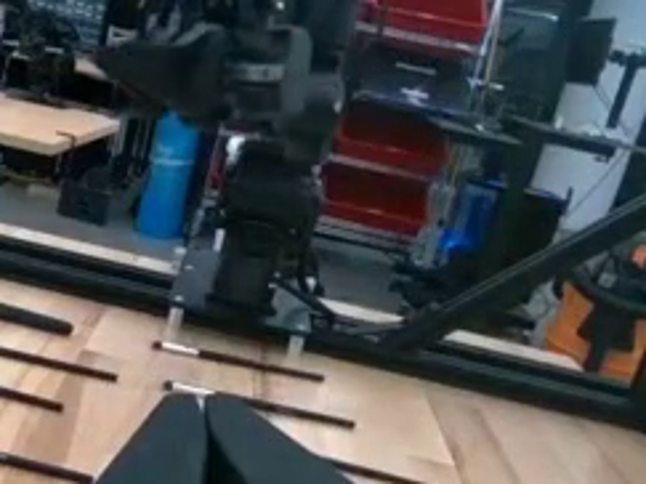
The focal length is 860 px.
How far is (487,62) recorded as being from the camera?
422.0 cm

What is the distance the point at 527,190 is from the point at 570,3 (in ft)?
4.253

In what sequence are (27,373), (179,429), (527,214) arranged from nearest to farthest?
(179,429) < (27,373) < (527,214)

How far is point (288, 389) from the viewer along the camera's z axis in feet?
2.169

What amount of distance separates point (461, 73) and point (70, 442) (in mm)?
3948

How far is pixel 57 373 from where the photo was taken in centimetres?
56.9

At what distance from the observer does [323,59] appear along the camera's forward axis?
0.640m

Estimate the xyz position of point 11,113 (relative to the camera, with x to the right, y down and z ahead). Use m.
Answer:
(-0.806, -0.341, 2.153)

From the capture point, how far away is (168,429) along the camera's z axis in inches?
3.55

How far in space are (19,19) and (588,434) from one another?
3.040 metres

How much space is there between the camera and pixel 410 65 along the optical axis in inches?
167.92

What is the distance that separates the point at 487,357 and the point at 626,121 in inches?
143.36

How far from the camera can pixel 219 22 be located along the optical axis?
0.572m

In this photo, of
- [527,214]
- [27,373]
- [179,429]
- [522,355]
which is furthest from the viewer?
[527,214]

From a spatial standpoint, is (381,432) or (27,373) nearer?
(27,373)

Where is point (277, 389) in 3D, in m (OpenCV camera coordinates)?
(-0.036, 0.111, 0.655)

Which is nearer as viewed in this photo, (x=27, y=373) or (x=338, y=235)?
(x=27, y=373)

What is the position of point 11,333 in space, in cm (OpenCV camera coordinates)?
(-23.2, 6.8, 61.4)

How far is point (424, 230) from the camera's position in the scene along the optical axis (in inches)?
161.32

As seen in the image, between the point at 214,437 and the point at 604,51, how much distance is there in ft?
14.206

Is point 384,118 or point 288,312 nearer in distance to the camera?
point 288,312

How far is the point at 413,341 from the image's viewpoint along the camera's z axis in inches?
30.46

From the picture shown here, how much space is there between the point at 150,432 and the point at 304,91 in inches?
21.26
